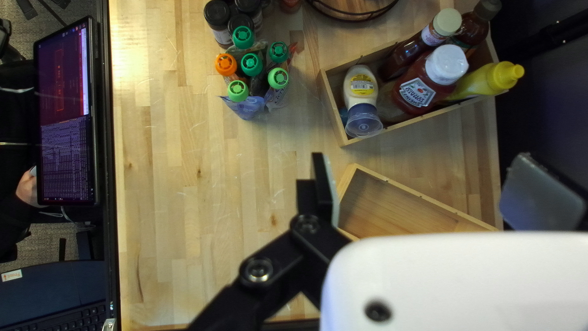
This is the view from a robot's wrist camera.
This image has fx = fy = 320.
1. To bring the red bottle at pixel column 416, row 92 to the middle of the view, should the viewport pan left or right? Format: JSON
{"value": "right"}
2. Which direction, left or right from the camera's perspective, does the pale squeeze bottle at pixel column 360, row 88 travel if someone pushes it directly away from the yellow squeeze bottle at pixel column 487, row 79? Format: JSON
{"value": "left"}
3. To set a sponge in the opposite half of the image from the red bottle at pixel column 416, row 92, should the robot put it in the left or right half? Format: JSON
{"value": "left"}
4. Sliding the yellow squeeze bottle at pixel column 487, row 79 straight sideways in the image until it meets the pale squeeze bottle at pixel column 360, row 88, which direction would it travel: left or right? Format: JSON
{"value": "left"}
